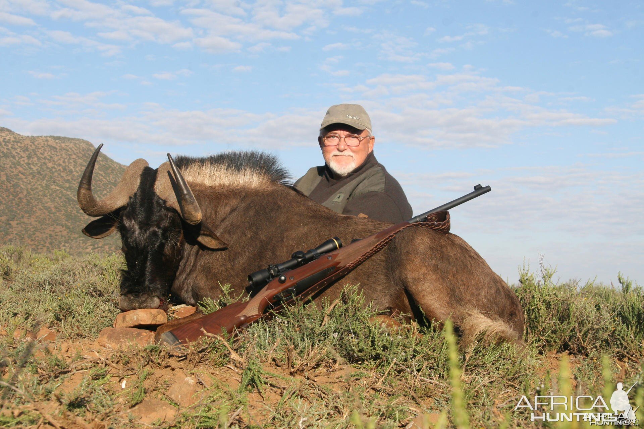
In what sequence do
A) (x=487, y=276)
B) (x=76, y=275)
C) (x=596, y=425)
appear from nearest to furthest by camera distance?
1. (x=596, y=425)
2. (x=487, y=276)
3. (x=76, y=275)

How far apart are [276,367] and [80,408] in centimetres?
120

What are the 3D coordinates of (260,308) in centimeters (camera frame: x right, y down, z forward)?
(-47, 73, 377)

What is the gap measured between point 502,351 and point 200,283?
290 cm

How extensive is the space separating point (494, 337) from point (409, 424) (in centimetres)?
144

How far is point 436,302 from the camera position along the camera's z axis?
4.15 meters

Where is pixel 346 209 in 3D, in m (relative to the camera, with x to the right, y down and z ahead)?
(0.29, -0.06, 5.90)

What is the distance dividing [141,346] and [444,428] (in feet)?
7.26

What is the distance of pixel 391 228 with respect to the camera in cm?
436

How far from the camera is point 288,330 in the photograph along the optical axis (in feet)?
12.3

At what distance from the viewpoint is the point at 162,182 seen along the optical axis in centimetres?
494

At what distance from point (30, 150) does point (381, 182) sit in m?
29.7

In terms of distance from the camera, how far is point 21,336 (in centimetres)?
375

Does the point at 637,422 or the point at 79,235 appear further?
the point at 79,235

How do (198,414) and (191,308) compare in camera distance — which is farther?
(191,308)

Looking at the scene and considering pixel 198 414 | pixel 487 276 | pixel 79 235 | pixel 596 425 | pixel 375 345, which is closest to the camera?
pixel 596 425

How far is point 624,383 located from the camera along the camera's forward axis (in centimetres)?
280

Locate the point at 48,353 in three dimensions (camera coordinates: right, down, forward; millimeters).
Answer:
(-1806, 919, 3242)

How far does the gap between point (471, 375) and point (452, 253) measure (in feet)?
4.48

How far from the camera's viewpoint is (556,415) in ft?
7.86

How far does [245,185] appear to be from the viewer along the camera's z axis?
568 centimetres

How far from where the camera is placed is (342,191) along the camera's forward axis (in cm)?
621

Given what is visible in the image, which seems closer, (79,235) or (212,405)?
(212,405)
